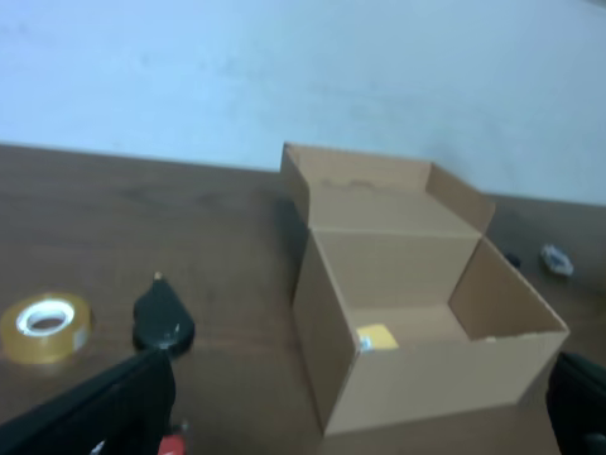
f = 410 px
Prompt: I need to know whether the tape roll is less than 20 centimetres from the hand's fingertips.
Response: No

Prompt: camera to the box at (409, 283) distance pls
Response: From where the picture was taken, the box at (409, 283) is about 43.6 centimetres away.

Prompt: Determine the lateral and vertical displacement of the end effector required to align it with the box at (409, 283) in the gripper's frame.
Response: The alignment correction needed for the box at (409, 283) in the tool frame is 5.5 centimetres to the right and 17.2 centimetres down.

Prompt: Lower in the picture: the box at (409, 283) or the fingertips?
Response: In the picture, the fingertips appear lower than the box at (409, 283).

